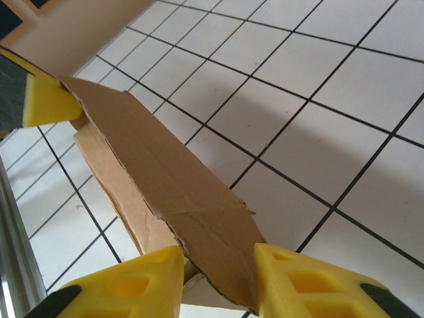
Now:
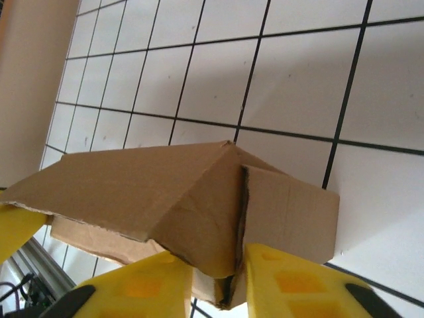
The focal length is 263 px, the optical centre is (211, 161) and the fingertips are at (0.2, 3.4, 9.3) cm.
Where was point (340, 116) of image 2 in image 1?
[344, 192]
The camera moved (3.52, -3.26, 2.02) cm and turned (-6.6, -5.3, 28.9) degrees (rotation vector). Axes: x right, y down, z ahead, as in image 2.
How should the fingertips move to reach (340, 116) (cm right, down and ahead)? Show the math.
Same point in image 1: (344, 192)
Lens distortion: small
Corrected for the turn = (344, 192) rotated by (6.6, 5.3, -28.9) degrees = (367, 85)
Shift in y = 85 − 116 = -31 px
Pixels from centre = 85 − 161 = -76 px
Depth = (focal length × move down − pixels from centre × move ahead) / shift = (263 × (-3.26) − (-76) × 2.02) / (-31) = (-857.38 − (-153.52)) / (-31) = -703.86 / (-31) = 22.7 cm
Right of the camera ≈ 11.3 cm
Down from the camera ≈ -3.9 cm
Offset = (right, down, depth) − fingertips = (11.3, -3.9, 22.7) − (0.2, 3.4, 9.3) = (11.1, -7.3, 13.4) cm
Would closing now pinch that exact spot? no
